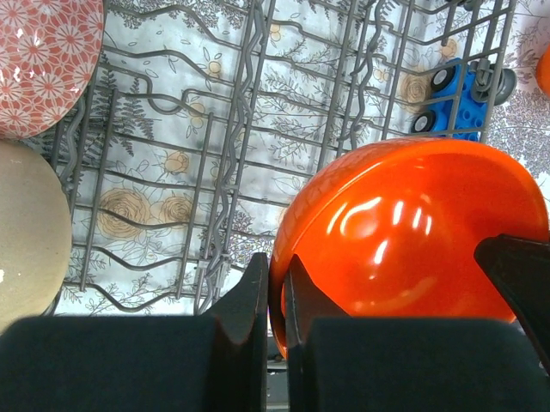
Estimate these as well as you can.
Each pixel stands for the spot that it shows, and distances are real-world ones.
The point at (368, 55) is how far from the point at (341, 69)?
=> 3.0 centimetres
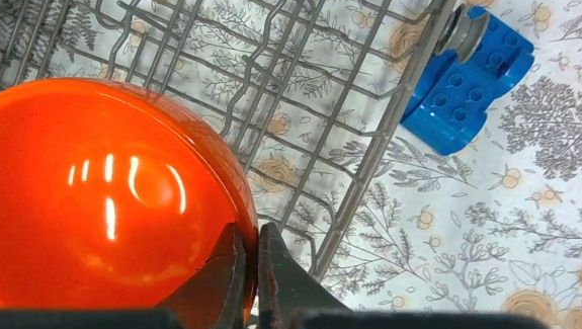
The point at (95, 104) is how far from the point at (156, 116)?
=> 3.6 centimetres
